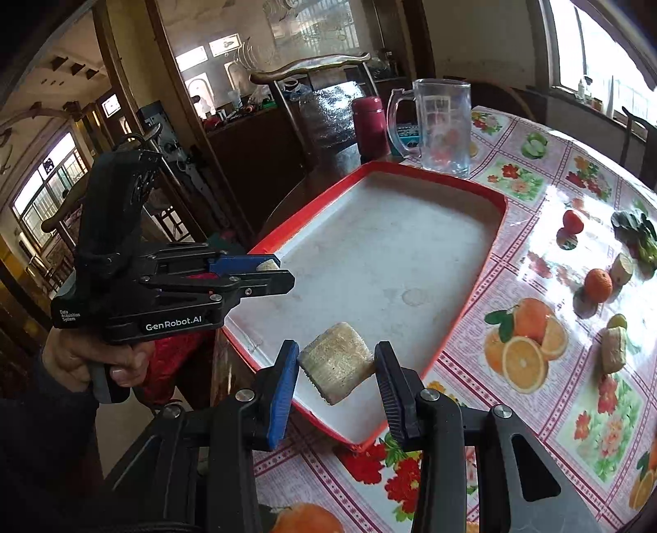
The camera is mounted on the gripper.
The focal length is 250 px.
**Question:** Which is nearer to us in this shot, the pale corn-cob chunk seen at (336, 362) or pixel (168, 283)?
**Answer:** pale corn-cob chunk seen at (336, 362)

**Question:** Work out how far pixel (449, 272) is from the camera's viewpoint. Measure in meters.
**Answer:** 0.22

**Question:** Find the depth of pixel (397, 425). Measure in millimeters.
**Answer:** 72

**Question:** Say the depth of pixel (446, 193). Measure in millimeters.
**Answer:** 289

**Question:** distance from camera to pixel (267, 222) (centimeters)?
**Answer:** 42

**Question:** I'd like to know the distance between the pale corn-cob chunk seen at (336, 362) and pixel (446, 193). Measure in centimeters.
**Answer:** 28

